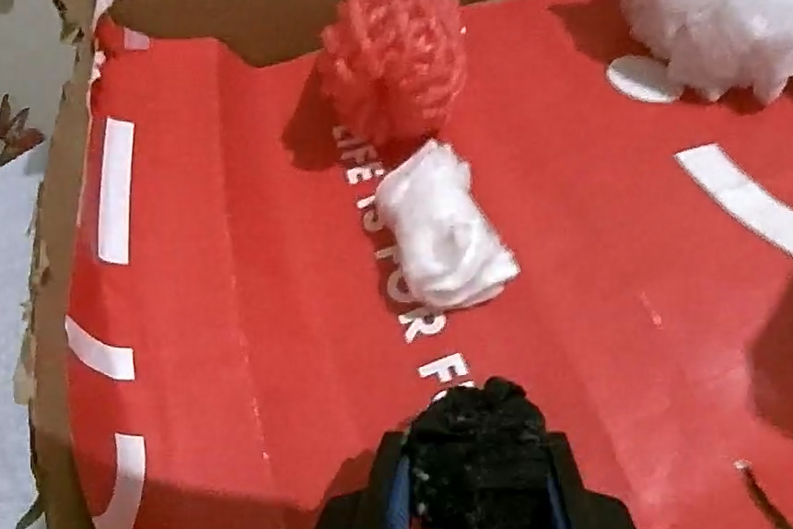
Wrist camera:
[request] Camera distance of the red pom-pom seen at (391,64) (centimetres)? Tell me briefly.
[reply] The range from the camera to the red pom-pom seen at (391,64) is 15.6 centimeters.
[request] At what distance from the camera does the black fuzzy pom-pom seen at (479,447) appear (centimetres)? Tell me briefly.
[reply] The depth of the black fuzzy pom-pom seen at (479,447) is 10.8 centimeters.
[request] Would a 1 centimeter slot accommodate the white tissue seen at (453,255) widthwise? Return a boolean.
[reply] False
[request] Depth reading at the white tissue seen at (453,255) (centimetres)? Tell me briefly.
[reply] In this image, the depth of the white tissue seen at (453,255) is roughly 15.1 centimeters.
